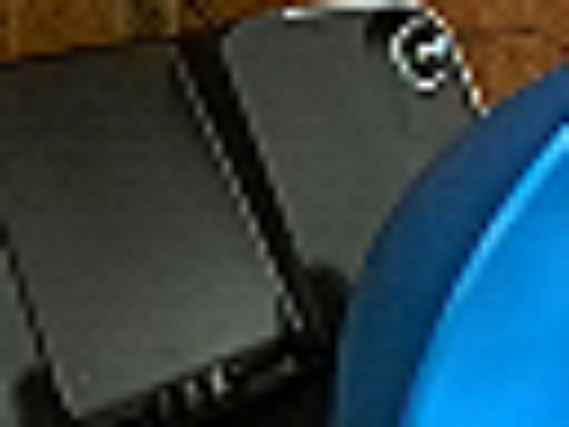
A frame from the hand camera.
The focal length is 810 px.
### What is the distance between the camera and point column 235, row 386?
around 0.525 meters

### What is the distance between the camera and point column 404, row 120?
around 0.642 meters

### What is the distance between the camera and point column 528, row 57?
around 1.198 meters

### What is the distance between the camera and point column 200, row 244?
around 0.554 meters

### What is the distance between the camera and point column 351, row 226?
around 0.590 meters

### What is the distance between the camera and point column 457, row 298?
around 0.131 meters

